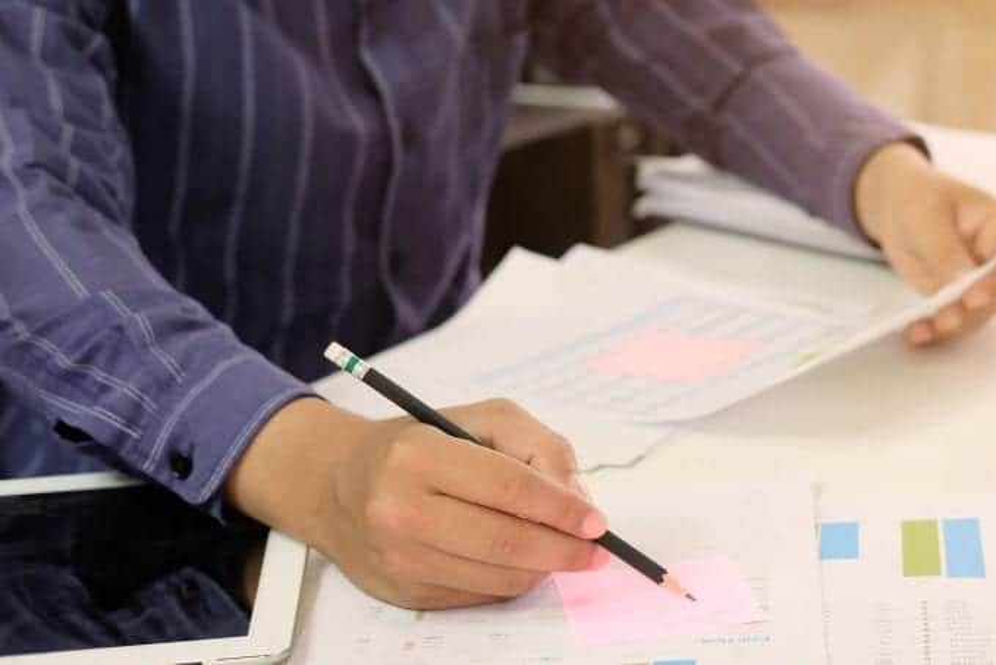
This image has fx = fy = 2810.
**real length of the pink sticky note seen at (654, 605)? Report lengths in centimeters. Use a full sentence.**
Judging from the image, the pink sticky note seen at (654, 605) is about 7.5 centimetres long.

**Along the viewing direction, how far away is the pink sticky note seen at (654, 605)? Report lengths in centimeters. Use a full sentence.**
The camera sees the pink sticky note seen at (654, 605) at a depth of 111.8 centimetres.

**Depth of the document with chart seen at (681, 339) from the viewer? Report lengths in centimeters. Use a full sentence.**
The document with chart seen at (681, 339) lies at roughly 140.9 centimetres from the camera.

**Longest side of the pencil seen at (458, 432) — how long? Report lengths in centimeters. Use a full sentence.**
The physical length of the pencil seen at (458, 432) comes to roughly 17.7 centimetres.

